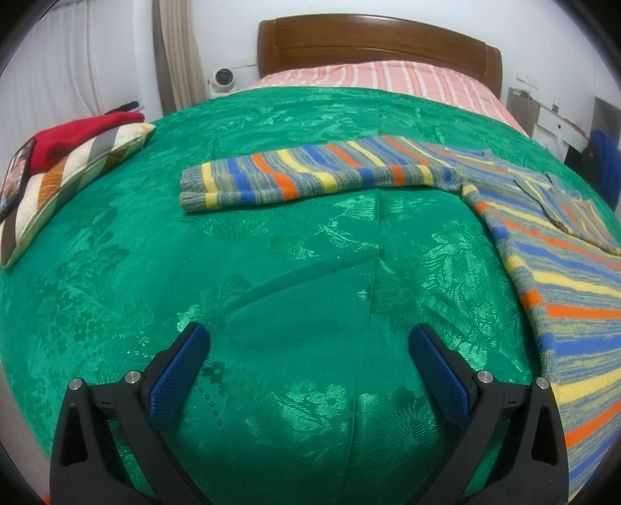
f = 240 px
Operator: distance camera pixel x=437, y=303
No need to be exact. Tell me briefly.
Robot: Estimated at 10 cm.
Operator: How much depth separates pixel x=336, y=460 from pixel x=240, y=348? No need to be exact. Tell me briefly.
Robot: 3 cm behind.
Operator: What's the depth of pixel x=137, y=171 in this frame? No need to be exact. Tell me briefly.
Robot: 24 cm or so.
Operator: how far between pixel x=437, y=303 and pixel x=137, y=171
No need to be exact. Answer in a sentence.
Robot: I get 35 cm.
